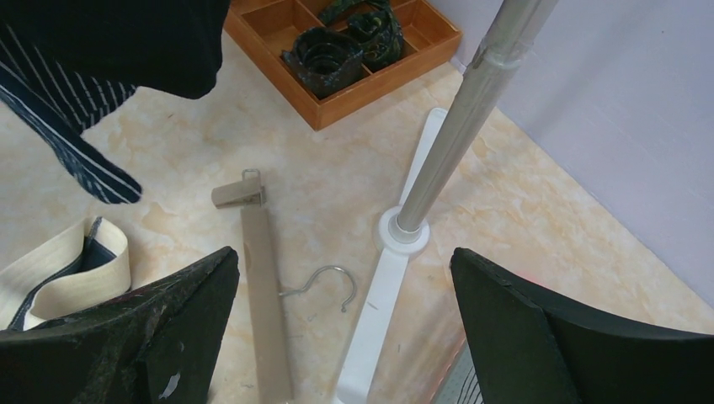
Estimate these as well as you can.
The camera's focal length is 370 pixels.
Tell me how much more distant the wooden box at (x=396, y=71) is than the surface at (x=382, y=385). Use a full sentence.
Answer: Depth-wise, the wooden box at (x=396, y=71) exceeds the surface at (x=382, y=385) by 13.1 centimeters.
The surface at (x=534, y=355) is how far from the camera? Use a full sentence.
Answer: The estimated depth of the surface at (x=534, y=355) from the camera is 8.4 centimeters.
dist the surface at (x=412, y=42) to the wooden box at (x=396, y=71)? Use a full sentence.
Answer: The segment joining the surface at (x=412, y=42) and the wooden box at (x=396, y=71) has a length of 11.3 centimeters.
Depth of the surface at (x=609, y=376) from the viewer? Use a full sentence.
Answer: The camera depth at the surface at (x=609, y=376) is 6.0 centimeters.
